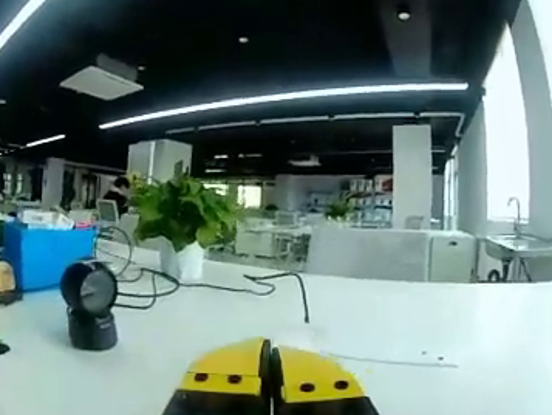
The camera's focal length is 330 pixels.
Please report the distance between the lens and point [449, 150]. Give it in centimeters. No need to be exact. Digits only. 541
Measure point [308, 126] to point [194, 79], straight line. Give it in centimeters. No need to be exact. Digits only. 191
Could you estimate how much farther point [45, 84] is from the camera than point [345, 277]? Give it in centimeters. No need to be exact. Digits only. 269
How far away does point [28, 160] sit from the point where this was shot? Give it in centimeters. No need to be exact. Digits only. 502
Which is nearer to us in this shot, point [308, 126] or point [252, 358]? point [252, 358]
